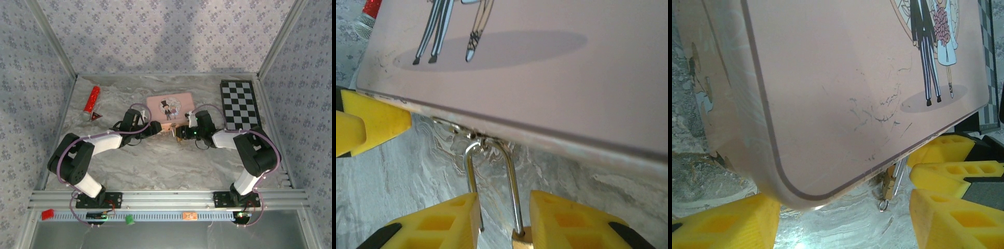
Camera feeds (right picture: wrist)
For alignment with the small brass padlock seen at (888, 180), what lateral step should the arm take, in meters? 0.045 to the right
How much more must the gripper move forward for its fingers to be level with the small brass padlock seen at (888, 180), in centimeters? 8.9
